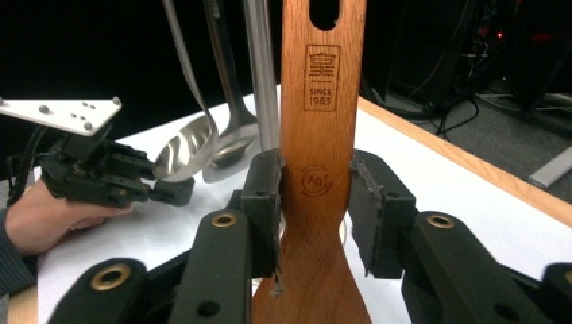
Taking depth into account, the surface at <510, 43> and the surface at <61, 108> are 83.5 inches apart.
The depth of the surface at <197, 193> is 15.2 inches.
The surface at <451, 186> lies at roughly 14.7 inches from the camera.
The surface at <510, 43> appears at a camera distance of 65.0 inches.
